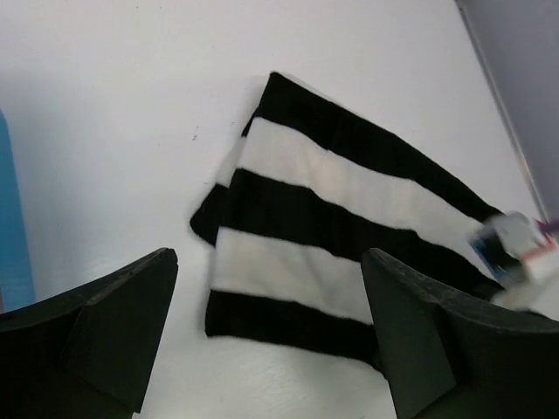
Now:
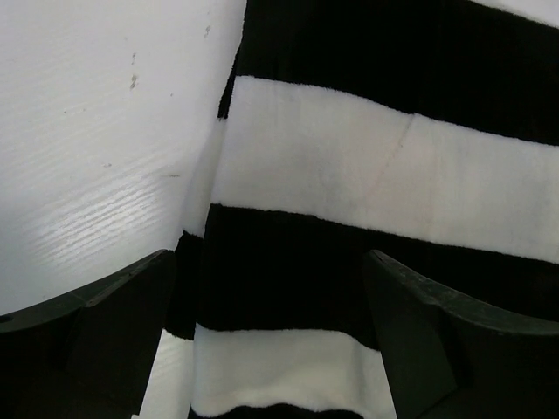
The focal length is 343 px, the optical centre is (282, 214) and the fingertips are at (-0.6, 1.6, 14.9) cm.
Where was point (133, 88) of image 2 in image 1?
[194, 140]
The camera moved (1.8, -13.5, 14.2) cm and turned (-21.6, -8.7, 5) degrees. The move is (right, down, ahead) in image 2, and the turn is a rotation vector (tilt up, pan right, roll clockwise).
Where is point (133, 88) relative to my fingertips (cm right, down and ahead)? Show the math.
Same point in image 1: (194, 140)
Lens distortion: small
With the camera's turn undone = (194, 140) rotated by (21.6, 8.7, -5) degrees = (225, -3)
Disparity in x = 225 - 133 = 92 px
Pixels from centre = 225 - 282 = -57 px
Depth = (focal length × move right - pixels from centre × move ahead) / disparity = (343 × 1.8 - (-57) × 14.2) / 92 = (617.4 - (-809.4)) / 92 = 1426.8 / 92 = 15.5 cm
Right of the camera = (x - centre x) × depth / focal length = (133 - 282) × 15.5 / 343 = -6.7 cm
Down from the camera = (y - centre y) × depth / focal length = (88 - 214) × 15.5 / 343 = -5.7 cm
Offset = (right, down, depth) - fingertips = (-6.7, -5.7, 15.5) - (-0.6, 1.6, 14.9) = (-6.1, -7.3, 0.6) cm
Between the fingers? no
